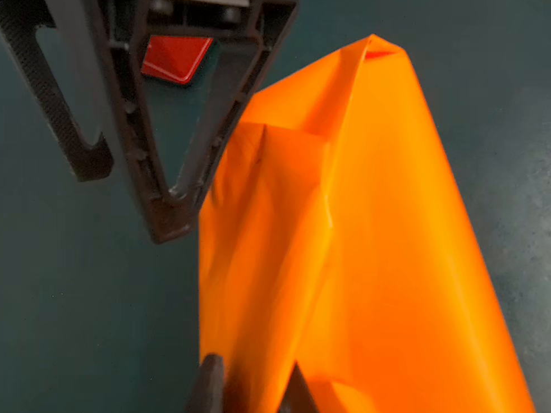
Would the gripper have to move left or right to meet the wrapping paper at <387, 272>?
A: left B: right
B
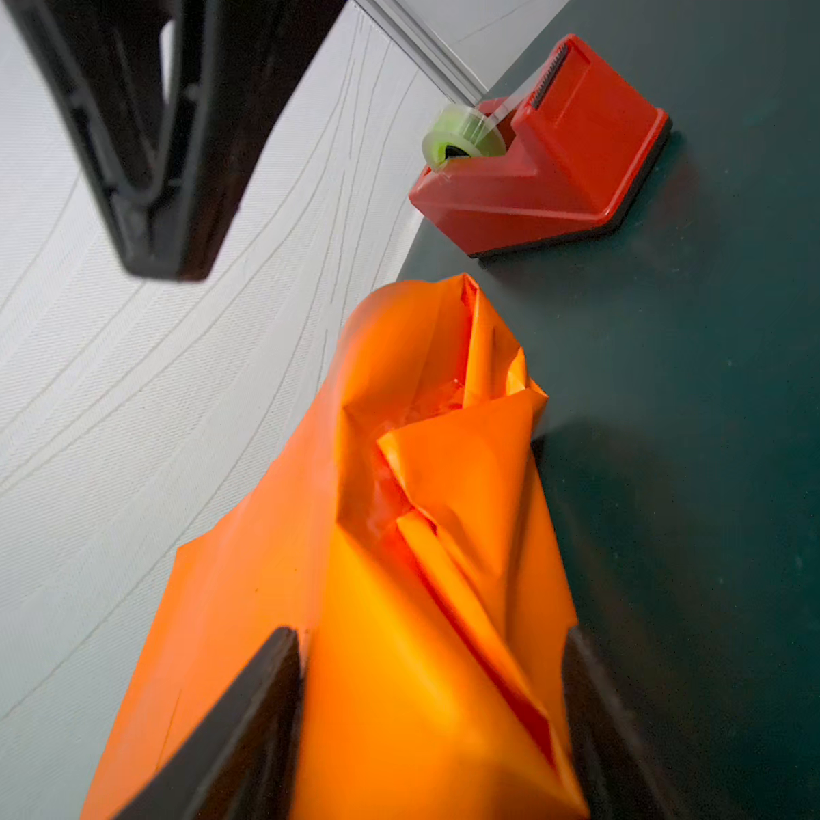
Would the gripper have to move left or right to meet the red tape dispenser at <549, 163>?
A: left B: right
B
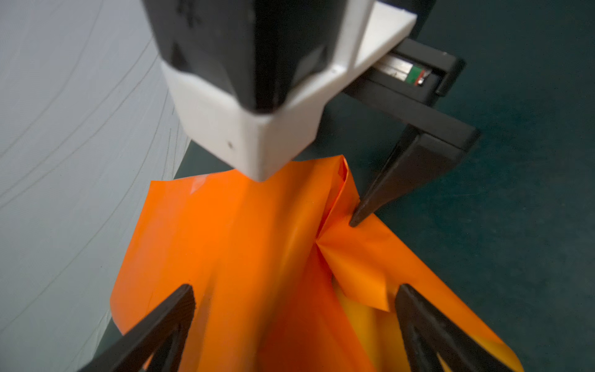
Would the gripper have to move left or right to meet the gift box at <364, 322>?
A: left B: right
B
